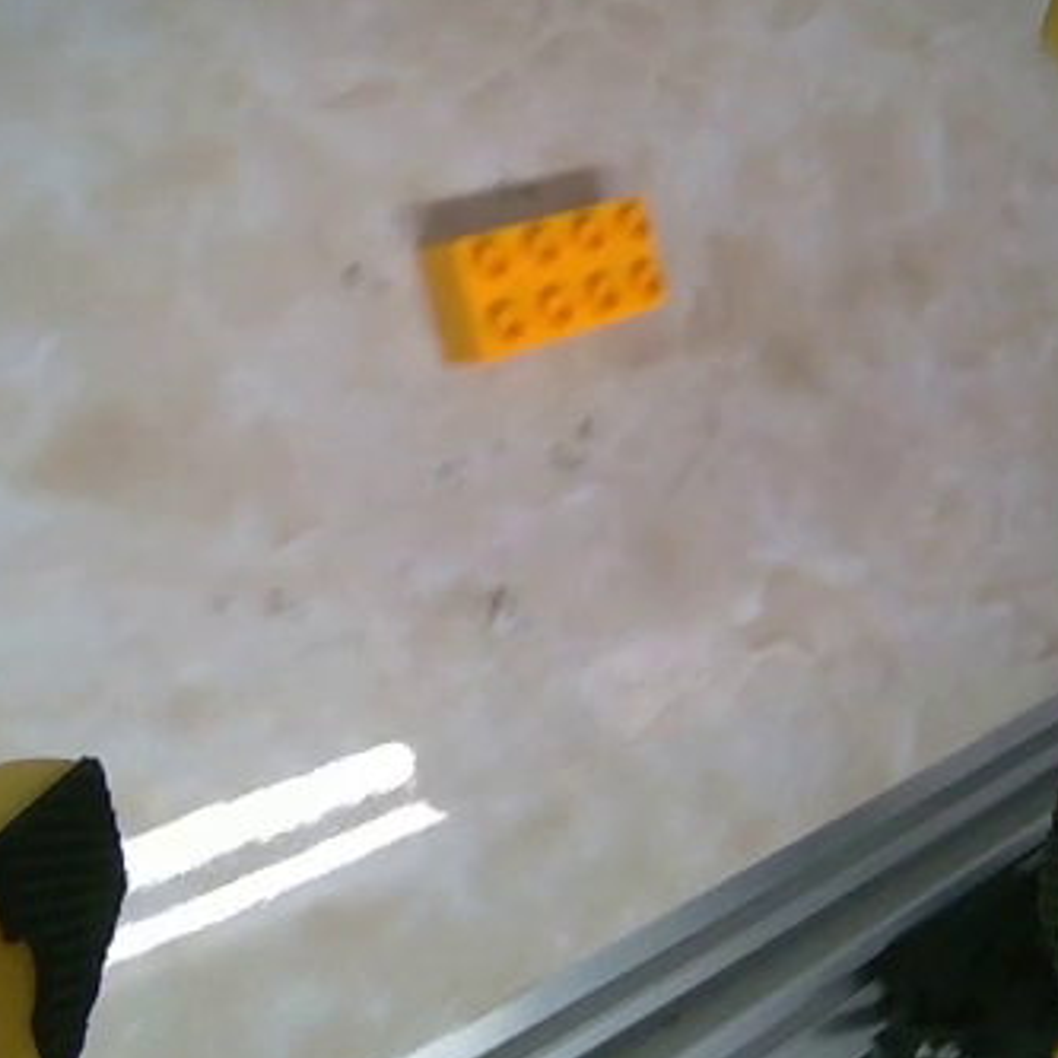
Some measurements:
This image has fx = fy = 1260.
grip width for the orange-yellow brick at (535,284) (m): 0.031
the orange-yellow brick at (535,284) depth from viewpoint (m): 0.321
